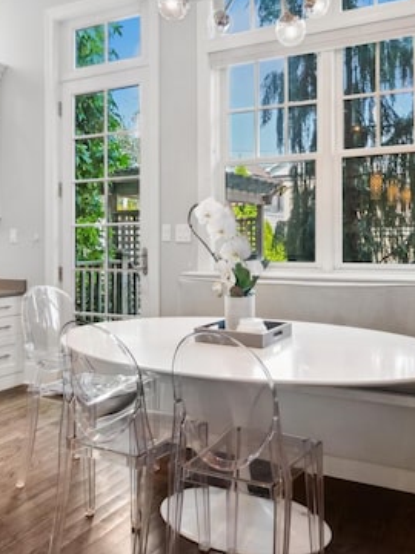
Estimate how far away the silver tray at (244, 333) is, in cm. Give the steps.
Edge pixels: (197, 327), (289, 336)
Actual size ≈ 36.2 cm
Size in pixels = sqrt((289 - 197)^2 + (336 - 327)^2) = 92 px
Focal length ≈ 550 px
Distance from the camera = focal length * actual size / size in pixels = 550 * 36.2 / 92 = 216.4 cm
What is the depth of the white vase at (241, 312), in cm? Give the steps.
Edge pixels: (233, 296), (233, 331)
Actual size ≈ 14.3 cm
Size in pixels = 331 - 296 = 35 px
Distance from the camera = focal length * actual size / size in pixels = 550 * 14.3 / 35 = 224.7 cm
